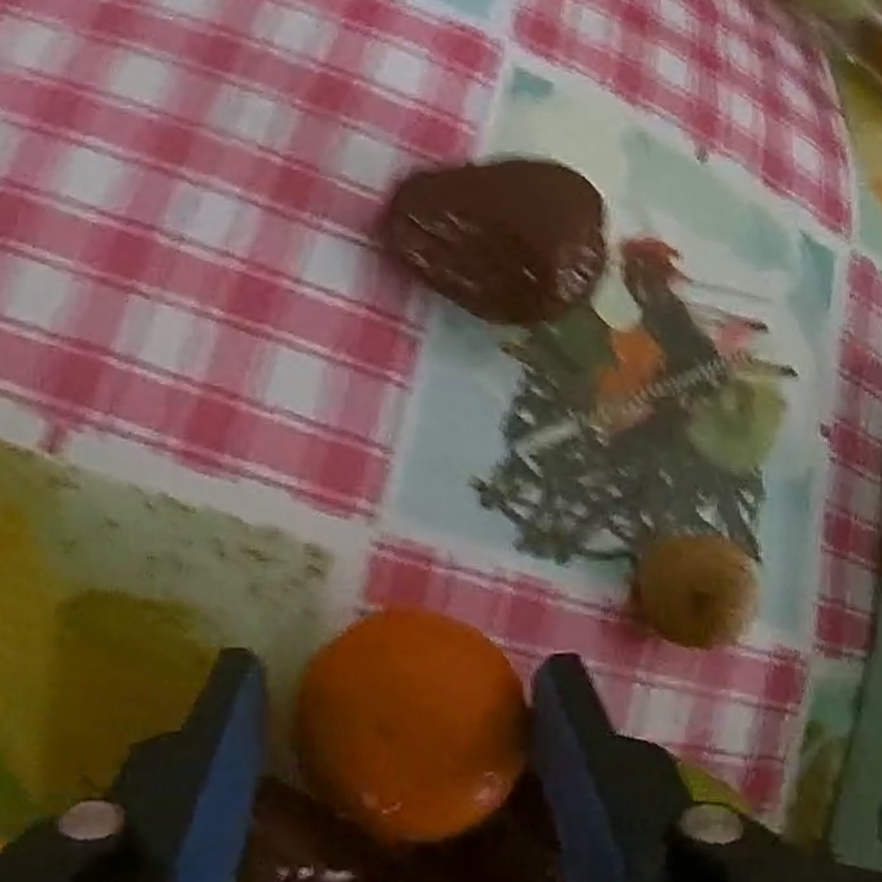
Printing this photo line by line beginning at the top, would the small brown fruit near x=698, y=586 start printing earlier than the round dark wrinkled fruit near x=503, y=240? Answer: no
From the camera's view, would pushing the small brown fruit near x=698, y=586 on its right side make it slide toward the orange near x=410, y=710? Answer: yes
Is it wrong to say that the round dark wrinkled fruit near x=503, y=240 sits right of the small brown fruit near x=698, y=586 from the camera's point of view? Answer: yes
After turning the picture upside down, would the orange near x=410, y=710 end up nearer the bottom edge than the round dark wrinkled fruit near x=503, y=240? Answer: no
